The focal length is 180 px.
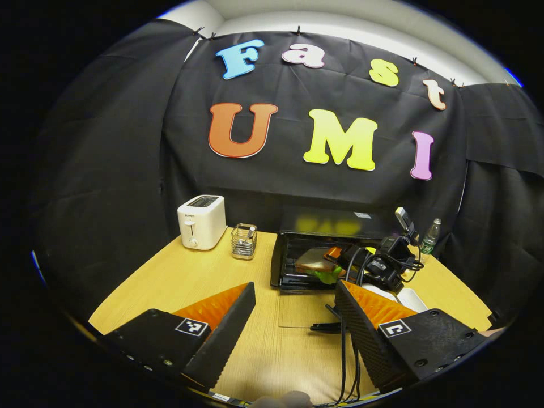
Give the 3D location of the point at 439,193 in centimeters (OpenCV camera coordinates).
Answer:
(85.4, -7.2, 63.4)

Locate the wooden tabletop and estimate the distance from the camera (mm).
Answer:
(188,277), 402 mm

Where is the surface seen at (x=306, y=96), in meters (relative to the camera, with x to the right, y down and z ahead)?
(0.129, -0.539, 0.656)

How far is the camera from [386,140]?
0.665 m

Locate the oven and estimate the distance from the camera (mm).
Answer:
(324, 238), 338 mm

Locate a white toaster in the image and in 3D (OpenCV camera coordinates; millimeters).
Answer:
(201,221), at (-208, 55, 501)

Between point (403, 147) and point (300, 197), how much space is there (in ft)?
1.868

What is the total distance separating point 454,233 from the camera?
1.973 feet

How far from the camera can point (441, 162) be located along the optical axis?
0.597m

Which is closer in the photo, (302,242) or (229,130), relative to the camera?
(302,242)

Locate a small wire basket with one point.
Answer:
(243, 241)

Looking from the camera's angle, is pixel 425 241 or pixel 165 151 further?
pixel 165 151

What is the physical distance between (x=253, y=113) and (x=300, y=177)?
380 mm

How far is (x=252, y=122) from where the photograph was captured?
2.267 feet

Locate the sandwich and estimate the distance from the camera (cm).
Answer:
[315, 263], 38.8 cm

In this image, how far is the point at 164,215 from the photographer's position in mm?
776

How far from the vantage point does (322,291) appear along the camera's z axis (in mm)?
395

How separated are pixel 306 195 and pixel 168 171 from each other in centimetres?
65.0

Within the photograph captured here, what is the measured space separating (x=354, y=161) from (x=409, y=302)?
63.9cm

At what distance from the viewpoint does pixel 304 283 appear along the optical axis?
0.390 m

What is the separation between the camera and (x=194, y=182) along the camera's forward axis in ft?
2.440

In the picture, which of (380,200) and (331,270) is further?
(380,200)
